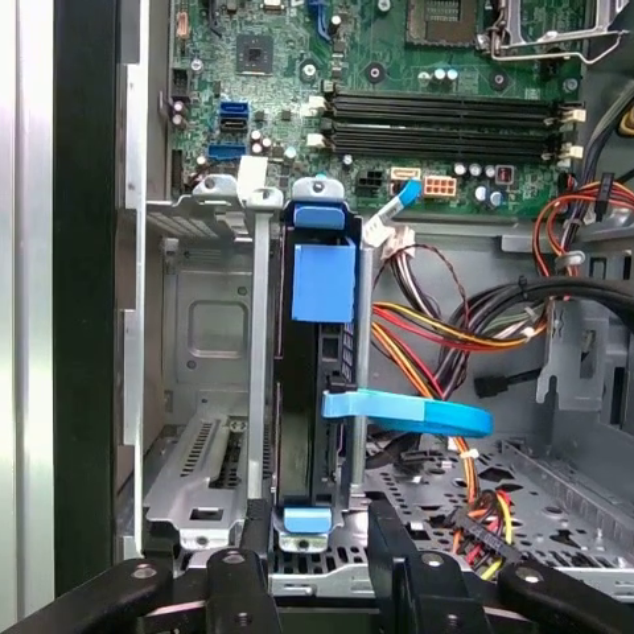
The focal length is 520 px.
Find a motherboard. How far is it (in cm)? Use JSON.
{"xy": [373, 95], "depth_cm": 30.4}
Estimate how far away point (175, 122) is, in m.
0.298
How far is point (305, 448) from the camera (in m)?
0.187
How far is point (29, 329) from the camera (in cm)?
33.7
